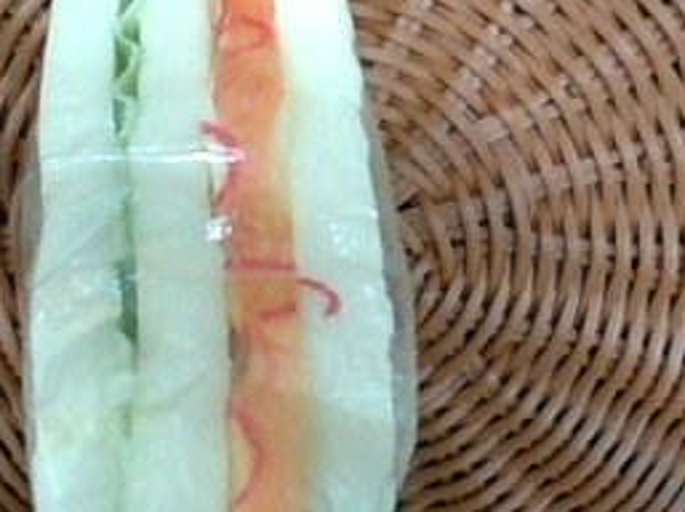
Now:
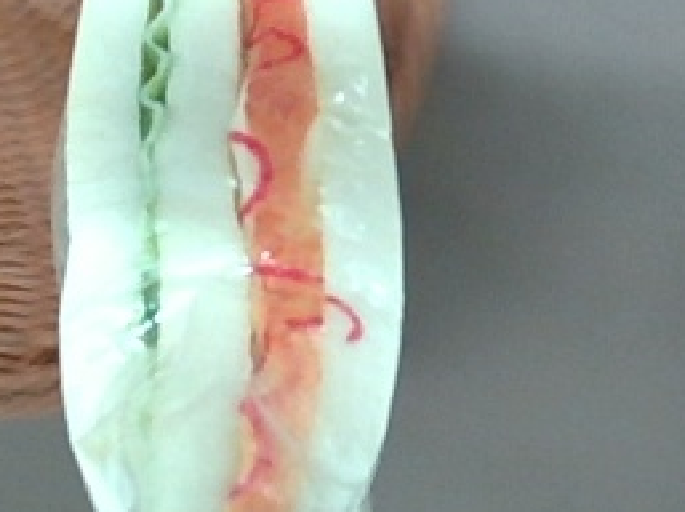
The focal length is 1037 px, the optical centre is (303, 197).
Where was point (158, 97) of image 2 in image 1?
moved
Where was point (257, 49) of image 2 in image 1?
moved
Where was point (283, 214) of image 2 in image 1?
moved
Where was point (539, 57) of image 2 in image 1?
out of view
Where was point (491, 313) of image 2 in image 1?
out of view
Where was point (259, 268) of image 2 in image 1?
moved
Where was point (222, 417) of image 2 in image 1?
moved
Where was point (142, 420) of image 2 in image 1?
moved
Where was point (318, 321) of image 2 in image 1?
moved
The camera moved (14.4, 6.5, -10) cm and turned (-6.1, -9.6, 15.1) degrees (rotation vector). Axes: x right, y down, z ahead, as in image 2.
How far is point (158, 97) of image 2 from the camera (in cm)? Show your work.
In image 1: it moved, so can't triangulate
Depth by eye ≈ 14.9 cm
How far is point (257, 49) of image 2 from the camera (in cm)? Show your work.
In image 1: it moved, so can't triangulate
Depth by eye ≈ 15.1 cm
